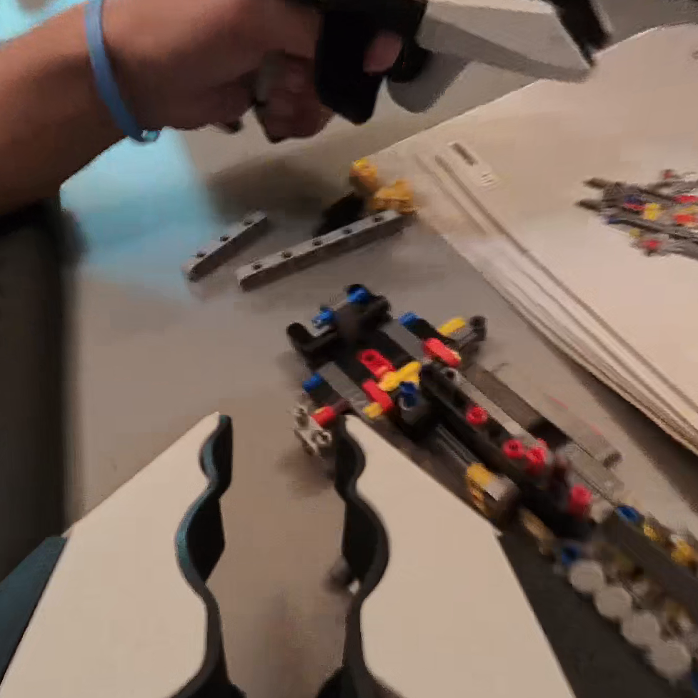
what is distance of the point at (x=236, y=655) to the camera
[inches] ~6.7 in
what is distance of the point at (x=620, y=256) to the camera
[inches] ~10.6 in
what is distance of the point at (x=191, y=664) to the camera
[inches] ~2.5 in
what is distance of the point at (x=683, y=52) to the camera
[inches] ~15.0 in
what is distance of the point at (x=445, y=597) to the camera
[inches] ~3.1 in
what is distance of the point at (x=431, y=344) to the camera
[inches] ~8.7 in
